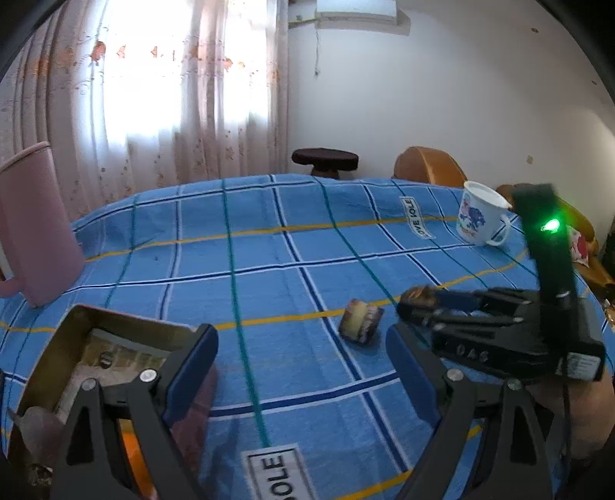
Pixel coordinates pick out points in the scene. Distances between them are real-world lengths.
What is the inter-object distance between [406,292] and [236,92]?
71.20 inches

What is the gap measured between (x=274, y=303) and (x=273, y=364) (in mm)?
67

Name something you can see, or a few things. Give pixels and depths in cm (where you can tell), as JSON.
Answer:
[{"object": "pink jug", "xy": [30, 230]}, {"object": "orange chair", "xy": [426, 167], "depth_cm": 113.3}, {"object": "white mug", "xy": [481, 219], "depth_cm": 31.8}, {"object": "dark stool", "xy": [325, 159], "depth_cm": 185.5}, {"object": "metal tin", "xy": [73, 330]}]

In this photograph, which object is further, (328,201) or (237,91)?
(237,91)

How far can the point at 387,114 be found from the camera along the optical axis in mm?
1905

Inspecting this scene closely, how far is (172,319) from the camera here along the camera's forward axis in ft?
0.65

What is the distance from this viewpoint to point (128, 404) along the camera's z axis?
52 mm

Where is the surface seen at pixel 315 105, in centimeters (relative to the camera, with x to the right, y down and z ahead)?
(15.9, -164.0, 205.6)

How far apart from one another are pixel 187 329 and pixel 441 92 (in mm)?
2692

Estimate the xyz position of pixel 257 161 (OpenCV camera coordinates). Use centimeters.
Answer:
(-38.2, -89.4, 191.6)

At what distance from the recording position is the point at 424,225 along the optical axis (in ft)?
1.25

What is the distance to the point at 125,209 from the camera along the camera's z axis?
30.2 cm

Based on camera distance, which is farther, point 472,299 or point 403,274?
point 403,274

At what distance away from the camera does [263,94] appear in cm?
163.9

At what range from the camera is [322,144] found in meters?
2.27

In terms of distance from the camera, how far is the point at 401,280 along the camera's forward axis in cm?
26.0

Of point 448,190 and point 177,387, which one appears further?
point 448,190

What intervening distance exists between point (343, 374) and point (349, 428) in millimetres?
45
